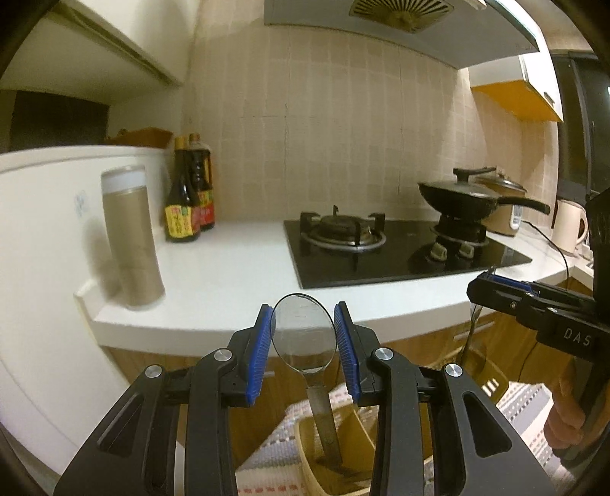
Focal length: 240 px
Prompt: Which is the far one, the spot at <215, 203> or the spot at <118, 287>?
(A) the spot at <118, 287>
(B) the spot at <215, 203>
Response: (B)

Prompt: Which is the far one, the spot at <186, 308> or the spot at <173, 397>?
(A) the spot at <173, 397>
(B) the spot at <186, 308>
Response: (B)

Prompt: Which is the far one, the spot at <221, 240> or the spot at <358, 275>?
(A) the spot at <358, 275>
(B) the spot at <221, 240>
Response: (B)

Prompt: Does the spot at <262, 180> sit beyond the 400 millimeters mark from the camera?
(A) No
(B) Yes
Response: (B)

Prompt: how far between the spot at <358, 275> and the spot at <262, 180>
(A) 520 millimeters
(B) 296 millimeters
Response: (A)

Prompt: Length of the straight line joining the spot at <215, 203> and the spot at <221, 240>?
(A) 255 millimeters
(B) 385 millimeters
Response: (A)

